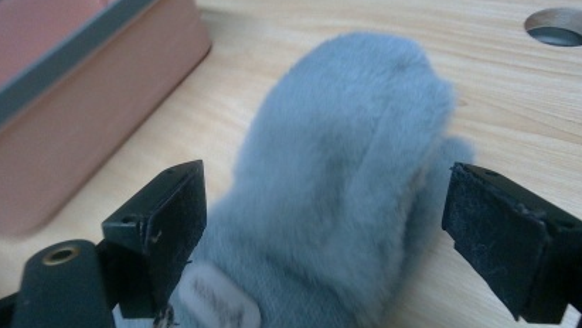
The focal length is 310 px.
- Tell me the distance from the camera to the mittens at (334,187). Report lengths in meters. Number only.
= 0.153
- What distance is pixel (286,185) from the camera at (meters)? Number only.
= 0.160
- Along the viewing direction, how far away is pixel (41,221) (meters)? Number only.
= 0.226
